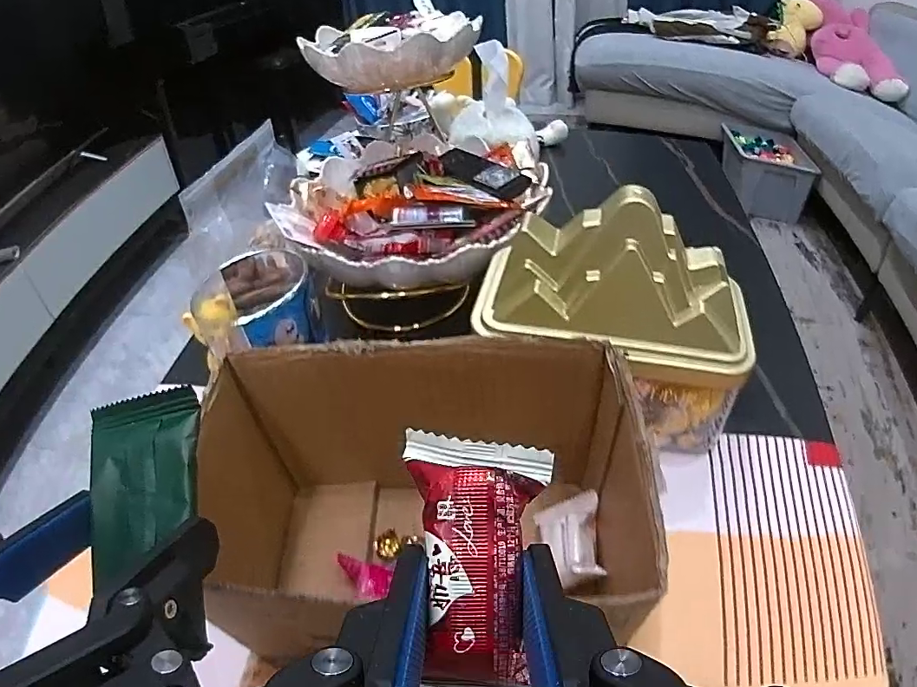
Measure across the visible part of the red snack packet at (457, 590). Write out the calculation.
Real size ≈ 5.4 cm
Endpoints: (445, 678), (480, 442)
Size in pixels = √((480 - 445)² + (678 - 442)²) = 239 px
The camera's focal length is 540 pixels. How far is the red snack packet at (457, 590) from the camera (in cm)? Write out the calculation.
Distance from the camera = focal length × real size / size in pixels = 540 × 5.4 / 239 = 12.2 cm
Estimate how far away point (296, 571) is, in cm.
35.8
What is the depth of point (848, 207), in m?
1.105
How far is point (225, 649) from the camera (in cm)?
33.0
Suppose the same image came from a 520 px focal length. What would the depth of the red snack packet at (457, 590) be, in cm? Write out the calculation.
Distance from the camera = focal length × real size / size in pixels = 520 × 5.4 / 239 = 11.7 cm
